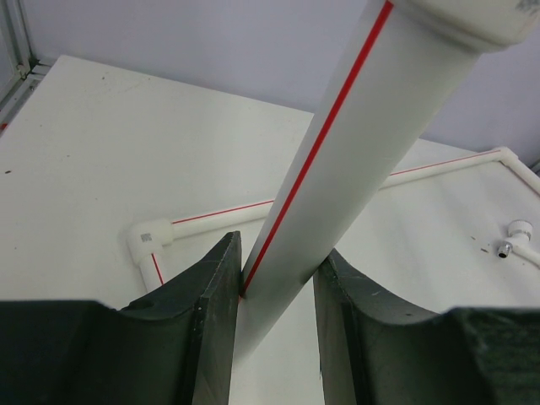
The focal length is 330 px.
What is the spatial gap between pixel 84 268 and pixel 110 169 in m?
0.153

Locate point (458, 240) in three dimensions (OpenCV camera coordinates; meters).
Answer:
(0.327, 0.066, 0.581)

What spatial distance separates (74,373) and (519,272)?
712 millimetres

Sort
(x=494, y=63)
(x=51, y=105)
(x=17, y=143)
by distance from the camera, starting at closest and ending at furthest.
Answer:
(x=17, y=143), (x=51, y=105), (x=494, y=63)

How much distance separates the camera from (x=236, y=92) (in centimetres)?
66.7

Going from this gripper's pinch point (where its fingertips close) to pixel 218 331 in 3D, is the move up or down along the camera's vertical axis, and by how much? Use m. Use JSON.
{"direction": "down", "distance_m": 0.017}

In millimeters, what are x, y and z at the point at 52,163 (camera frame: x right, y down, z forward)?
(-291, -52, 428)

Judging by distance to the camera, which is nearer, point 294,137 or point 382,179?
point 382,179

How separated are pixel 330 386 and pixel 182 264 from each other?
32.5cm

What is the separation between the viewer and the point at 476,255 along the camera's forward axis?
0.569 meters

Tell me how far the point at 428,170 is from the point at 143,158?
53.6cm

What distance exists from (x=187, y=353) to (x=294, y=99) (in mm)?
675

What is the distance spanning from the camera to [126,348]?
45 millimetres

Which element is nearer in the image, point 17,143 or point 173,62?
point 17,143

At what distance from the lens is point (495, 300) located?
513 millimetres

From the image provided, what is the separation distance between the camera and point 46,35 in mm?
555

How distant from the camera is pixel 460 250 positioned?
1.849 feet

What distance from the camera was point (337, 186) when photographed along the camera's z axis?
0.272 ft

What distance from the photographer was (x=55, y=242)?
36.3cm

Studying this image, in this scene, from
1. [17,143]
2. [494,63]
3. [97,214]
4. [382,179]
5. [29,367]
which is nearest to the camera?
[29,367]

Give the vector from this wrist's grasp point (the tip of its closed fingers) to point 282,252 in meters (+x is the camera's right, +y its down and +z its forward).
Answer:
(0.002, -0.003, -0.043)

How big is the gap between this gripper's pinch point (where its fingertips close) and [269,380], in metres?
0.253

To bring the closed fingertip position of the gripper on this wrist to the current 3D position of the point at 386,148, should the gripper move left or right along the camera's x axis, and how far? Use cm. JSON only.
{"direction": "right", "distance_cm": 2.4}

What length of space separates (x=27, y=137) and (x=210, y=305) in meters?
0.494

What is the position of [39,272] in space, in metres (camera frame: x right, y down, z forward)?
(-0.244, 0.072, 0.338)

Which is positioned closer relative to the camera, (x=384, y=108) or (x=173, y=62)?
(x=384, y=108)

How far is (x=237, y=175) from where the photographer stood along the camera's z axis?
1.696 ft
